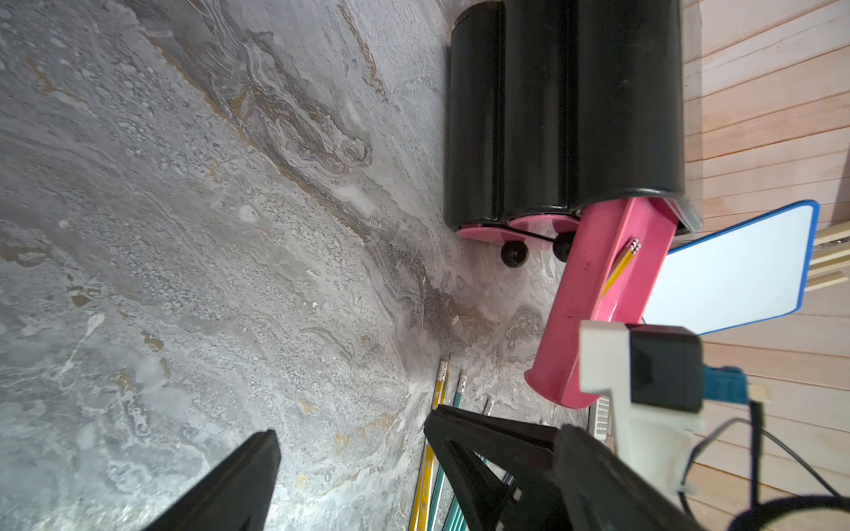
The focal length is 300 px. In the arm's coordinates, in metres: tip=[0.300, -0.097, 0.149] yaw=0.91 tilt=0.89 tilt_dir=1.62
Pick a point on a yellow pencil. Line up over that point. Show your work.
Yellow pencil: at (438, 390)
Where the gripper would land: (273, 364)
Offset right in the image ≈ 0.151 m
Offset up in the image ≈ -0.046 m
Image right, in the arm's axes = (cos(yaw), sin(yaw)) = (cos(0.91), sin(0.91)) = (0.614, 0.790)
Image up, in the arm's axes = (-sin(yaw), cos(yaw)) = (-0.790, 0.614)
Move = offset right * image right + offset up * image up = 0.151 * (0.614, 0.790) + (-0.046) * (-0.790, 0.614) = (0.129, 0.091) m
New position = tip + move = (0.300, -0.097) + (0.129, 0.091) = (0.429, -0.006) m
Distance to move = sqrt(0.129^2 + 0.091^2) = 0.158 m
Already lined up (within 0.02 m)? 0.158 >= 0.02, so no
